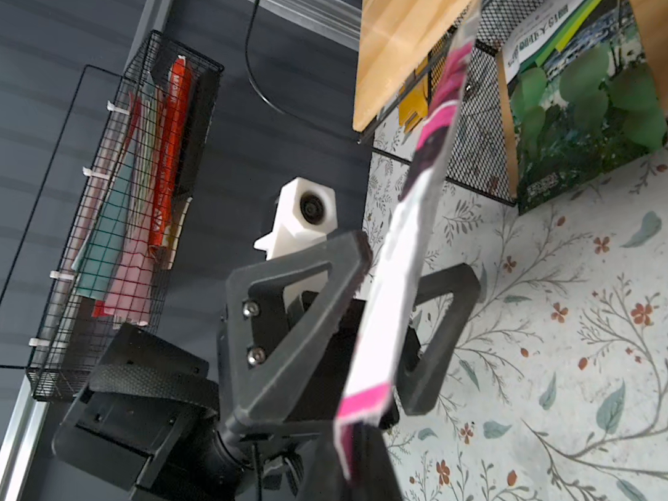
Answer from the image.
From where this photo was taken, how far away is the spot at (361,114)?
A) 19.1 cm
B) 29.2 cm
B) 29.2 cm
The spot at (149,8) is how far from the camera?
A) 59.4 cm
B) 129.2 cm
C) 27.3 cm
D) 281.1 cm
A) 59.4 cm
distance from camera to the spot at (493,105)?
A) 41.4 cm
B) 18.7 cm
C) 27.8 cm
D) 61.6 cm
A) 41.4 cm
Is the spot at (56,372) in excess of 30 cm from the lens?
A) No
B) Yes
B) Yes
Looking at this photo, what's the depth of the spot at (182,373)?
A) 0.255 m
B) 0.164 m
A) 0.255 m
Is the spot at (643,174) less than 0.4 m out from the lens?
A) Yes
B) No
A) Yes
